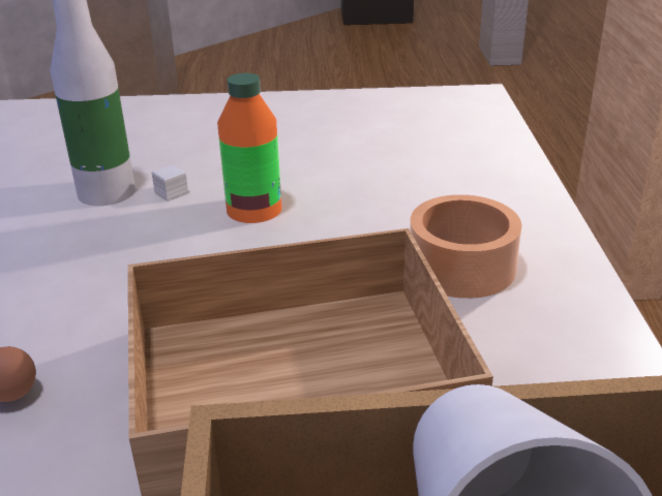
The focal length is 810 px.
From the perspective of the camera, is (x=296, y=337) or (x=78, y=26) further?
(x=78, y=26)

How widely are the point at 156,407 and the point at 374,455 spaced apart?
0.701 feet

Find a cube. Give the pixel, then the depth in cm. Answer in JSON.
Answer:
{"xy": [170, 182], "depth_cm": 83.8}

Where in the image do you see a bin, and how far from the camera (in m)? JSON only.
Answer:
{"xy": [283, 335], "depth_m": 0.650}

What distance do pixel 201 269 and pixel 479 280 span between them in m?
0.232

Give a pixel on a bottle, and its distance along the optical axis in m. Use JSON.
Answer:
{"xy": [249, 153], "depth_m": 0.764}

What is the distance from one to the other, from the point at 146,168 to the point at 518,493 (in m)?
0.629

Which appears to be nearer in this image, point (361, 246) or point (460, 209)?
point (361, 246)

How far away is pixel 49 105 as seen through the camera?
1.069m

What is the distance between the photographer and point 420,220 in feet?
2.327

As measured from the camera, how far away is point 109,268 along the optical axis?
0.743 m

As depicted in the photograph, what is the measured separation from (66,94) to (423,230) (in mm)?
365

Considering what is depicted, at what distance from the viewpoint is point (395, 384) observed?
59.8 centimetres

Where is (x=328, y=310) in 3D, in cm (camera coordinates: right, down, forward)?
(-0.2, 5.2, 67.7)

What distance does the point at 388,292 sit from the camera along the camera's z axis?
0.695m

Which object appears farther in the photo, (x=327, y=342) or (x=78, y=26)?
(x=78, y=26)

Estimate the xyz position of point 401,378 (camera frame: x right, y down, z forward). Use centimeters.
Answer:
(5.3, 9.8, 60.4)

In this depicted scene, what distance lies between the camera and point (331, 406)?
41.4cm

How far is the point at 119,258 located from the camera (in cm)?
75.6

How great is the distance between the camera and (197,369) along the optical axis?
618mm
